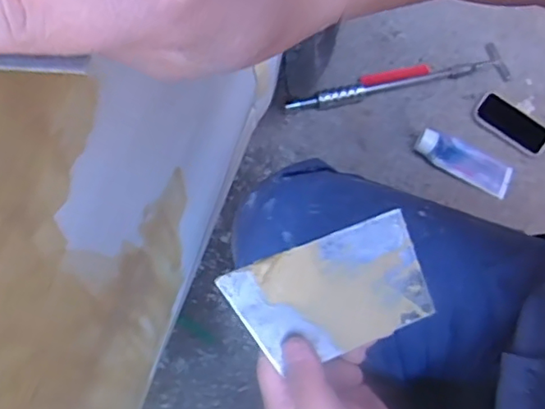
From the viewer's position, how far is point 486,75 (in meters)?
1.181

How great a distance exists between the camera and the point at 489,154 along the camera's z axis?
3.635ft

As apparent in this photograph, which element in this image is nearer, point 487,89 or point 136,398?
point 136,398

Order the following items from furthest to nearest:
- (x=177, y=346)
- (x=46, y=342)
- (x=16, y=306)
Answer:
(x=177, y=346) → (x=46, y=342) → (x=16, y=306)

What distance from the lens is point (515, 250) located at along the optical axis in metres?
0.552

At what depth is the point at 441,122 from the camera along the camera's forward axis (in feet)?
3.645

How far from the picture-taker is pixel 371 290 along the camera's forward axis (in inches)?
14.85

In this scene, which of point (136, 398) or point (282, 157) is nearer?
point (136, 398)

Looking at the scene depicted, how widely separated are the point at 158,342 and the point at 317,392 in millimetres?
291

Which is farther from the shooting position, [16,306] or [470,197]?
[470,197]

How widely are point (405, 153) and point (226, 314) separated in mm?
460

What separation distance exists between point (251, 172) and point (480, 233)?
566 millimetres

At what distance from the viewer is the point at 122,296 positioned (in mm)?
506

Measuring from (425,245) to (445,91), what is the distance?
2.399ft

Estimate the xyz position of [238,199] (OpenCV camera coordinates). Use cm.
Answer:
(-6.1, -1.0, 103.5)

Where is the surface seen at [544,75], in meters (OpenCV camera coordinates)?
(0.577, -0.273, 1.181)

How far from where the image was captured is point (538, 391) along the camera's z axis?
37.4cm

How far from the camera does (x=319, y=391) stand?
0.337 metres

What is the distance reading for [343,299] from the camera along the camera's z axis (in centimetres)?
37.4

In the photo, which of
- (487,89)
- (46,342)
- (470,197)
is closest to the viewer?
(46,342)

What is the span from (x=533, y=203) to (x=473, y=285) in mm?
631

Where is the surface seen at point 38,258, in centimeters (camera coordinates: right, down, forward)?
(-12.5, 2.9, 31.3)

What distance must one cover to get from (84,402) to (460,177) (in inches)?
32.52
